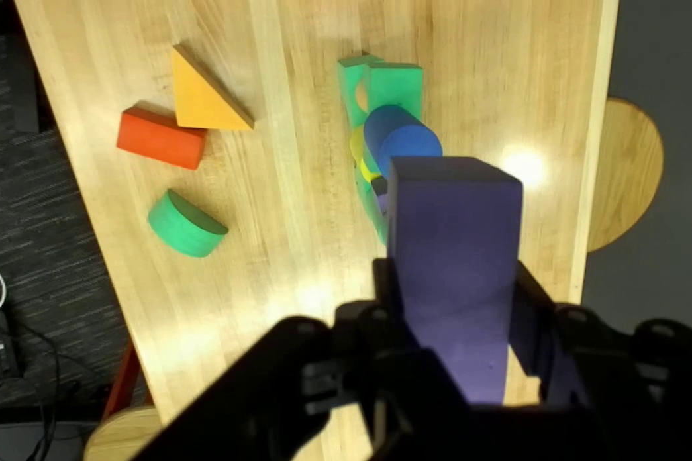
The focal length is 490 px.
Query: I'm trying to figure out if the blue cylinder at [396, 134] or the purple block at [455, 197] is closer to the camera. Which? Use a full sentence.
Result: In the comparison between the blue cylinder at [396, 134] and the purple block at [455, 197], the closer to the camera is the purple block.
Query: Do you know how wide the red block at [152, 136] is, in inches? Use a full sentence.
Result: To fit around the red block at [152, 136], the fingers should spread 1.7 in.
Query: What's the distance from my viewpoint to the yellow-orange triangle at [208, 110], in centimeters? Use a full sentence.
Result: The depth of the yellow-orange triangle at [208, 110] is 47.1 cm.
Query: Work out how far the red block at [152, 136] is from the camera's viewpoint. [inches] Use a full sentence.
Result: The red block at [152, 136] lies at roughly 18.5 in from the camera.
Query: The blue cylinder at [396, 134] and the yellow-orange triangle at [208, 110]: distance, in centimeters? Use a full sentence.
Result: The straight-line distance between the blue cylinder at [396, 134] and the yellow-orange triangle at [208, 110] is 26.6 cm.
